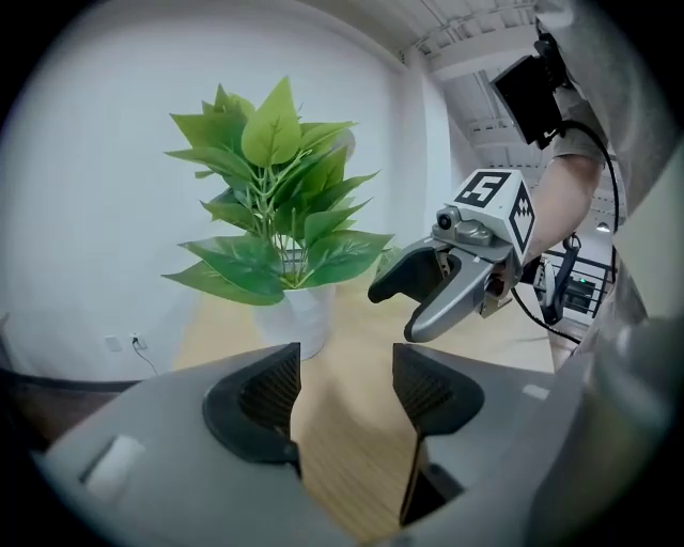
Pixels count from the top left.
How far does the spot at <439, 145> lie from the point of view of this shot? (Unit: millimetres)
around 1168 millimetres
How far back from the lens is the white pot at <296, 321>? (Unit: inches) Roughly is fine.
around 6 inches
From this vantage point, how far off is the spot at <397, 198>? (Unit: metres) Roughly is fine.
around 1.32 metres
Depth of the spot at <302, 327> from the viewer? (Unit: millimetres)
around 150 millimetres
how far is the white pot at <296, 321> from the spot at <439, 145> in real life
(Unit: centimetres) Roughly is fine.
around 185 centimetres
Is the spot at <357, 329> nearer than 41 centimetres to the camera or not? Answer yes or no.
yes
